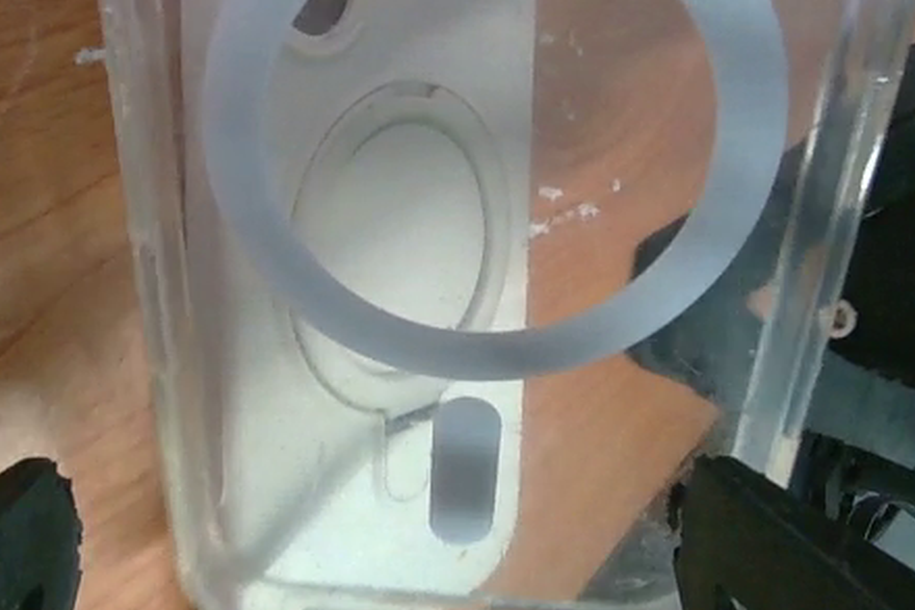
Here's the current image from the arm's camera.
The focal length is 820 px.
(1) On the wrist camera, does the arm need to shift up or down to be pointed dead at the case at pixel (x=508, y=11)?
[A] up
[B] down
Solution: [A]
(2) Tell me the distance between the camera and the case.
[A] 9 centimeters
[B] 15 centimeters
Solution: [B]
